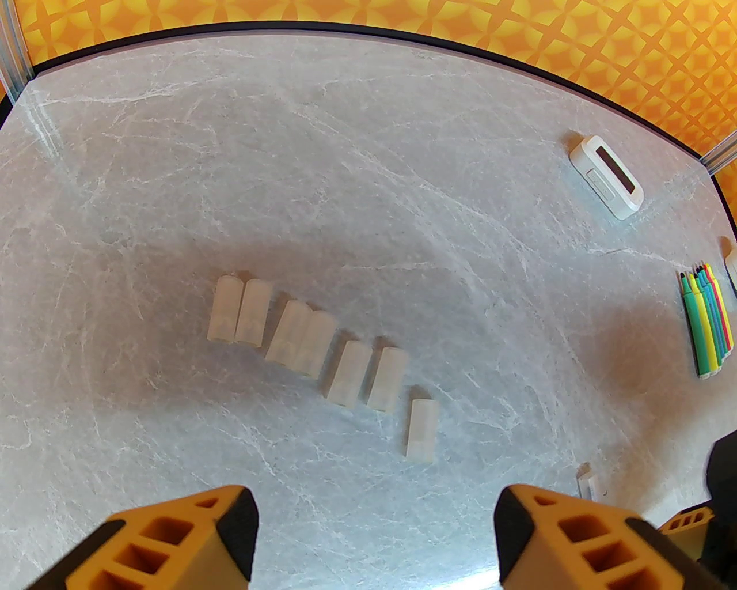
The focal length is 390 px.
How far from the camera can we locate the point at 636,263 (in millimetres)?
310

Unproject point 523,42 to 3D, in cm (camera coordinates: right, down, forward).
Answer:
(19.2, -33.0, 35.5)

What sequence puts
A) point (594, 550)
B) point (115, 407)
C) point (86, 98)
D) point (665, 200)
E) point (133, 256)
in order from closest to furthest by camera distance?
1. point (594, 550)
2. point (115, 407)
3. point (133, 256)
4. point (86, 98)
5. point (665, 200)

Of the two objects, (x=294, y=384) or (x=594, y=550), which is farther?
(x=294, y=384)

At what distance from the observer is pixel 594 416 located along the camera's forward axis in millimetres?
248

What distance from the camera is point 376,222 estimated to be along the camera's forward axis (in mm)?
253

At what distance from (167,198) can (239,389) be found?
0.14 meters

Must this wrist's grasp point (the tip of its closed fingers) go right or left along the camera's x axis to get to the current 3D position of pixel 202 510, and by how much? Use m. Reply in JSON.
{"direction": "left", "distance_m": 0.031}

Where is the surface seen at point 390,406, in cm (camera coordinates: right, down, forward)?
(1.3, 5.5, 21.6)

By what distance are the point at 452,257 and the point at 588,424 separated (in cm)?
16.3

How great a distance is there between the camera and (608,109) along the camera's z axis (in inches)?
15.94

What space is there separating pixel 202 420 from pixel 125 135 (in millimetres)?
226

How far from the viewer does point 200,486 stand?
0.594 feet

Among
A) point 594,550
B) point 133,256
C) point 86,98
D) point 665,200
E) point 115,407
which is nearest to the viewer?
point 594,550

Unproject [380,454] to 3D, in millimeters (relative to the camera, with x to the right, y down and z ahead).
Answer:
(8, 82, 209)

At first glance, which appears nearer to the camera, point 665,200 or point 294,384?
point 294,384

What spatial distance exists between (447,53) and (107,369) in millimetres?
426

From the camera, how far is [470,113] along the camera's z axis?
312mm

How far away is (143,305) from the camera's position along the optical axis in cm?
20.3

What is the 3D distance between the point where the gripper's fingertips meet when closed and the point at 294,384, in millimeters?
125

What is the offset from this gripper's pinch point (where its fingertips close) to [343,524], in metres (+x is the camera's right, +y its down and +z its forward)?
(-0.008, 0.074, 0.101)

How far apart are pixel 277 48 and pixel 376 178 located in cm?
18.1

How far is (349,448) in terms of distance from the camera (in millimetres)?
207

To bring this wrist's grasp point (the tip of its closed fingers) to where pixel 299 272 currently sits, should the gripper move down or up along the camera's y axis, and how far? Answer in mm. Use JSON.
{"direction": "up", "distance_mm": 68}

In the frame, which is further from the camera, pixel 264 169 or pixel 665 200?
pixel 665 200

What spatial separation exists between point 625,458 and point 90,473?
38.6cm

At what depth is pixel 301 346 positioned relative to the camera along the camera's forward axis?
0.694ft
